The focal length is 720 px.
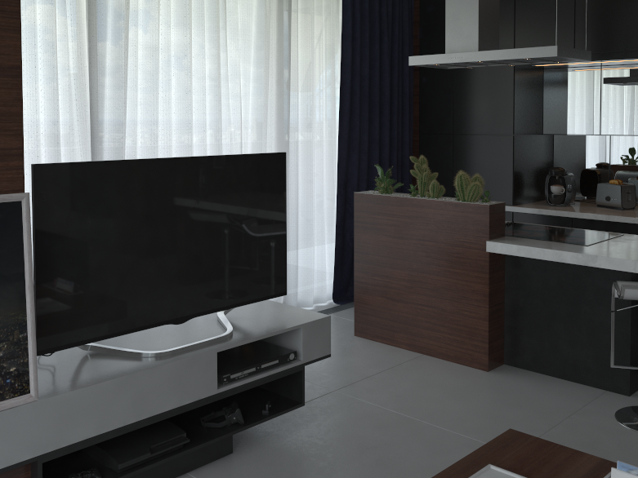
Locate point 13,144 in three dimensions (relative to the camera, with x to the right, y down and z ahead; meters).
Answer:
(-1.01, -0.32, 2.42)

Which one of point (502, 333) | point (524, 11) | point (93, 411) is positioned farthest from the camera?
point (524, 11)

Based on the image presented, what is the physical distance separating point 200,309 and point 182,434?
0.52 metres

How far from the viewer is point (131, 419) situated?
2829 mm

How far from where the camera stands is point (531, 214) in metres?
5.55

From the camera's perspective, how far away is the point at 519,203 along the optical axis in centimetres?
572

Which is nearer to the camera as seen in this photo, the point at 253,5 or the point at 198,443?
the point at 198,443

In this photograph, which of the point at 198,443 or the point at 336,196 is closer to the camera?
the point at 198,443

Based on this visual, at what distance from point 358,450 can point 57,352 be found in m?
1.34

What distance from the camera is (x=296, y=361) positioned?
3.43m

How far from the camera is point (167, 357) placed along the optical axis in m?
2.97

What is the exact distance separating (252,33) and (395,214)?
1.66 metres

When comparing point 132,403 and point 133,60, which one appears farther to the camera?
point 133,60

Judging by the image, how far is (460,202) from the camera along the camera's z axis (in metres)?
4.19

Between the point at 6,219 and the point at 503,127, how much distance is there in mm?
4113

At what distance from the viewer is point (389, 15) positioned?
229 inches

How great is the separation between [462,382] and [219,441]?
4.84ft

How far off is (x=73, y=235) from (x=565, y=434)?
2335mm

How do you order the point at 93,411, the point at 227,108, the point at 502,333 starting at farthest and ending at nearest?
the point at 227,108 > the point at 502,333 > the point at 93,411

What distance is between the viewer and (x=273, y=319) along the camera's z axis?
11.5 feet

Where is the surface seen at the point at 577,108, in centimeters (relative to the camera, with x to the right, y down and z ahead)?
(208, -105, 564)

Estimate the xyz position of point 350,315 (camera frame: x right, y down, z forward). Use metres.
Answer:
(0.23, 0.56, 5.43)

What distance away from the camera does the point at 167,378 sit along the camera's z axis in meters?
2.92
